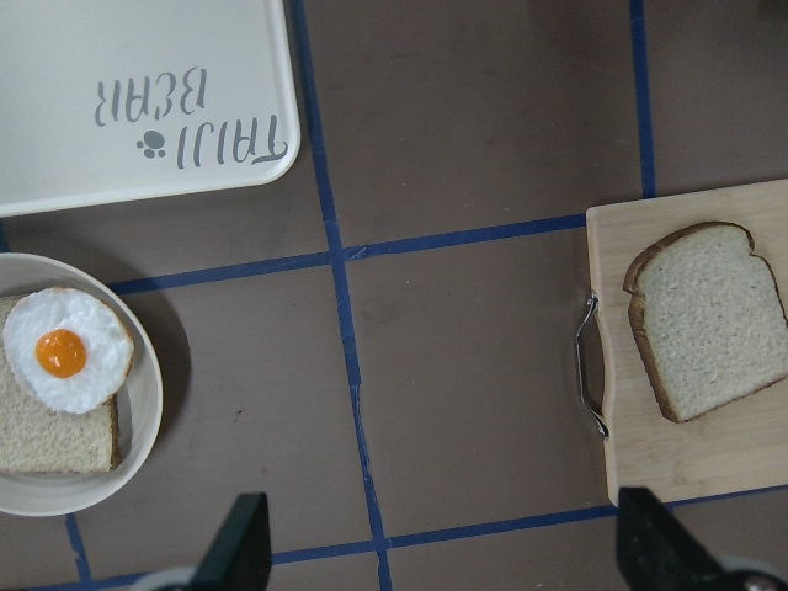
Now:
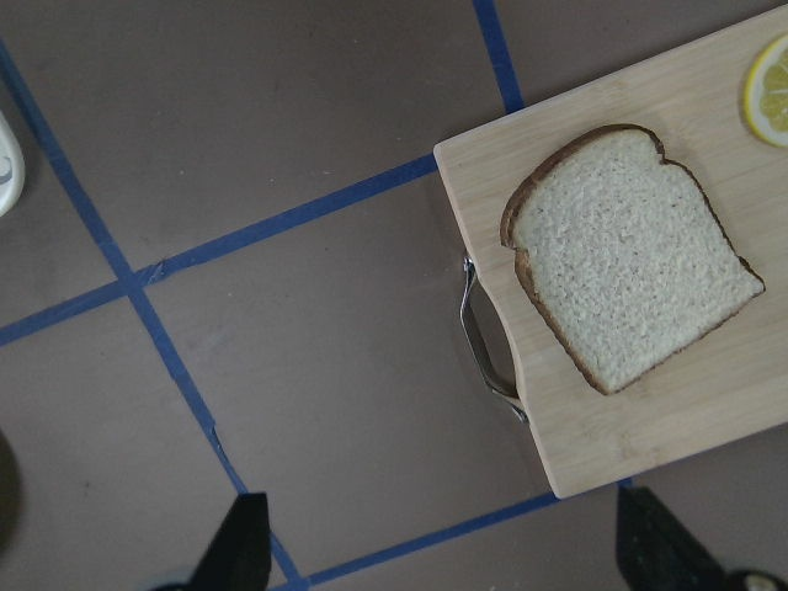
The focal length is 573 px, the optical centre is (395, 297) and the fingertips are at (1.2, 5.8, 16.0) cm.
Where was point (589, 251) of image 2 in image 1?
[687, 307]
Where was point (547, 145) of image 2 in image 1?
[670, 225]
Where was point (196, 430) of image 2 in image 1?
[344, 385]
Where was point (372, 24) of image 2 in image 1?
[567, 116]
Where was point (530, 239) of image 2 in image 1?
[648, 288]
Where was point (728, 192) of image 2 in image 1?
out of view
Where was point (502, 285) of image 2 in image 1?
[616, 319]
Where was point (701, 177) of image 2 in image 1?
[775, 272]
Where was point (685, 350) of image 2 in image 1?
[742, 399]
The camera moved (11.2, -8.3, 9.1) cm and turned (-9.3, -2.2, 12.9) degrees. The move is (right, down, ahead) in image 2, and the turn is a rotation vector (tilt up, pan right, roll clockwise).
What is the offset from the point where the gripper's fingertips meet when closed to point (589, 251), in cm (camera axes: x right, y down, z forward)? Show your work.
Match in image 1: (687, 307)
Lens distortion: small
Without the rotation = (687, 307) rotated by (9.3, 2.2, -12.9) degrees = (705, 142)
Shift in x = 705 - 589 = 116 px
Pixels from centre = 705 - 395 = 310 px
Depth = (focal length · move right - pixels from centre · move ahead) / shift = (573 · 11.2 - 310 · 9.1) / 116 = (6417.6 - 2821) / 116 = 3596.6 / 116 = 31.0 cm
Right of the camera = (x - centre x) · depth / focal length = (589 - 395) · 31.0 / 573 = 10.5 cm
Down from the camera = (y - centre y) · depth / focal length = (251 - 297) · 31.0 / 573 = -2.5 cm
From the fingertips = (right, down, depth) - fingertips = (10.5, -2.5, 31.0) - (1.2, 5.8, 16.0) = (9.3, -8.3, 15.0) cm
Between the fingers? no
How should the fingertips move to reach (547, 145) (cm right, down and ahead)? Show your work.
Match in image 1: (670, 225)
Lens distortion: small
Without the rotation = (670, 225) rotated by (9.3, 2.2, -12.9) degrees = (675, 59)
Shift in x = 675 - 547 = 128 px
Pixels from centre = 675 - 395 = 280 px
Depth = (focal length · move right - pixels from centre · move ahead) / shift = (573 · 11.2 - 280 · 9.1) / 128 = (6417.6 - 2548) / 128 = 3869.6 / 128 = 30.2 cm
Right of the camera = (x - centre x) · depth / focal length = (547 - 395) · 30.2 / 573 = 8.0 cm
Down from the camera = (y - centre y) · depth / focal length = (145 - 297) · 30.2 / 573 = -8.0 cm
From the fingertips = (right, down, depth) - fingertips = (8.0, -8.0, 30.2) - (1.2, 5.8, 16.0) = (6.8, -13.8, 14.2) cm
Between the fingers? no
